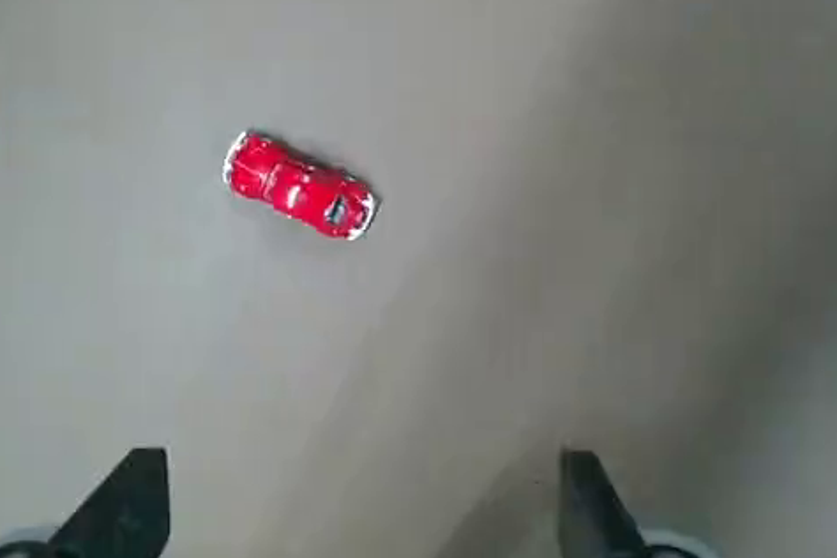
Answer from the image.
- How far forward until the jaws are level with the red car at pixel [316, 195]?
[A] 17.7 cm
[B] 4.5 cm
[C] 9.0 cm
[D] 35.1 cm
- D
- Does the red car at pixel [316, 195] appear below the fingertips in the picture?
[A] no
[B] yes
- A
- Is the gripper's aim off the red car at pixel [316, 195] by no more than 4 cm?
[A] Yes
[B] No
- B
